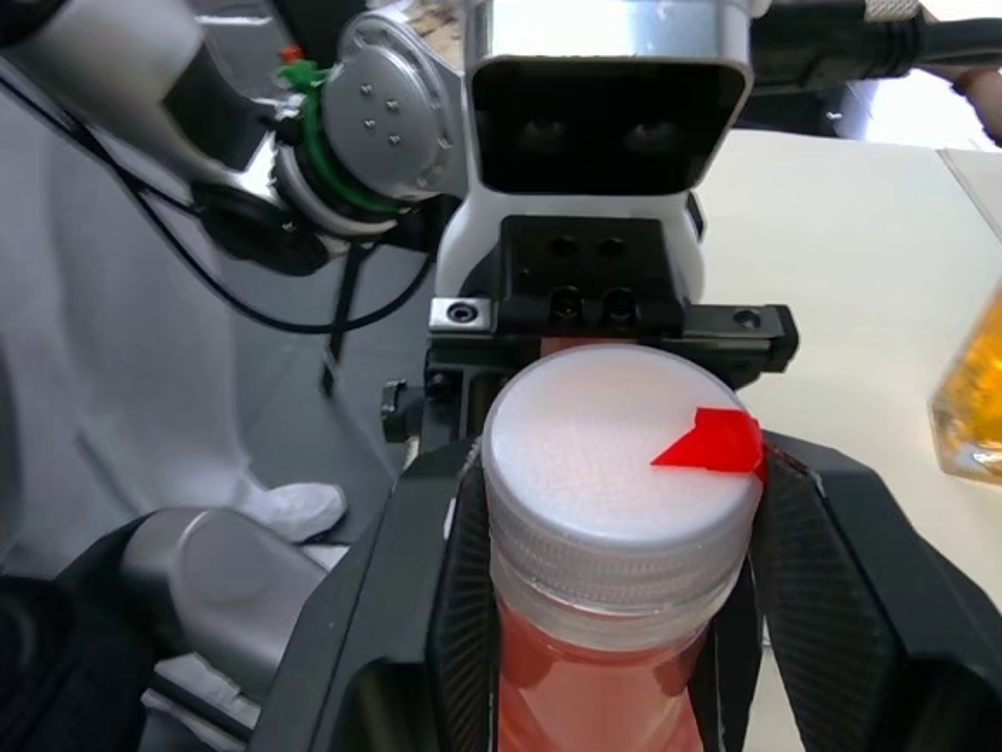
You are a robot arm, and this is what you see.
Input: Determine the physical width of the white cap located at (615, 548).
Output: The width of the white cap located at (615, 548) is 3.5 cm.
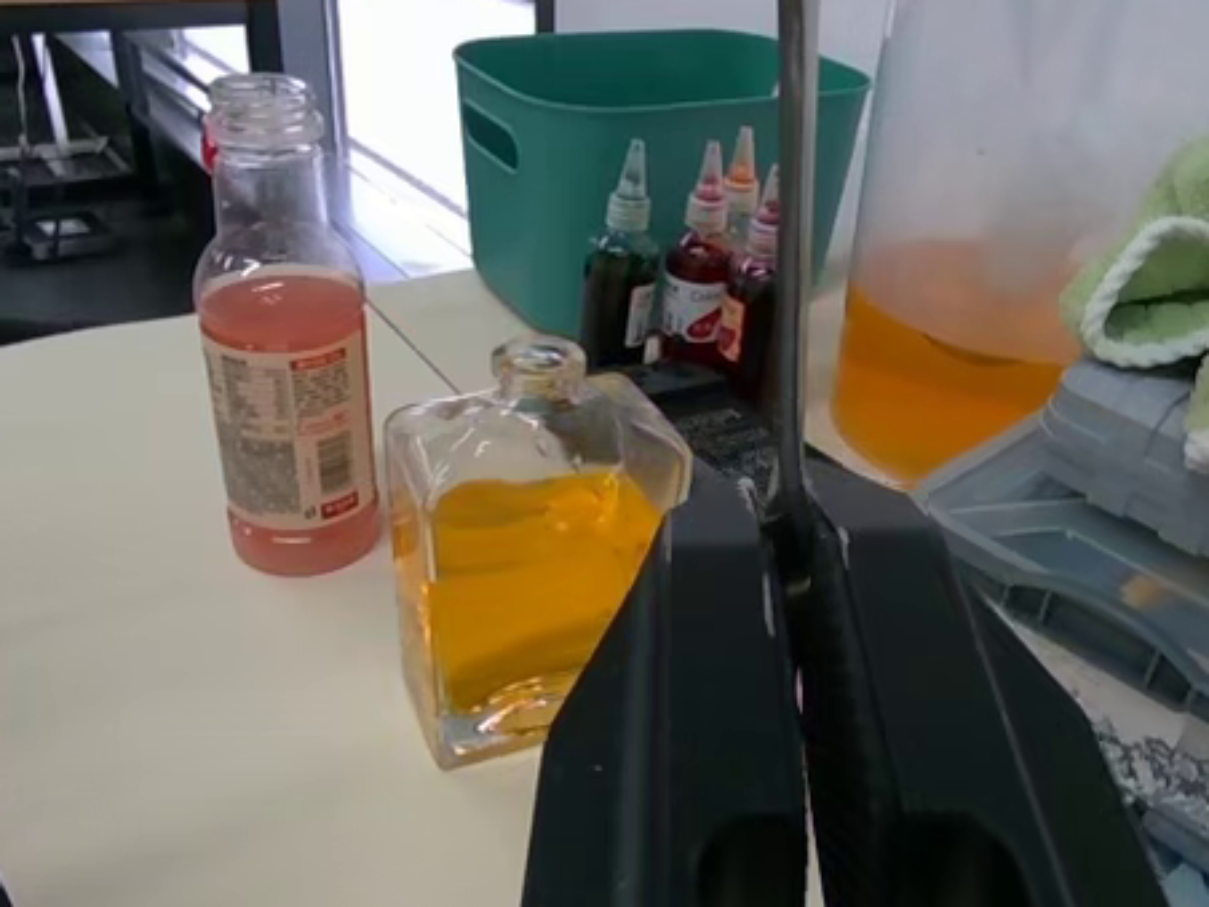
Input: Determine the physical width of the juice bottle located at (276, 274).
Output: The width of the juice bottle located at (276, 274) is 5.8 cm.
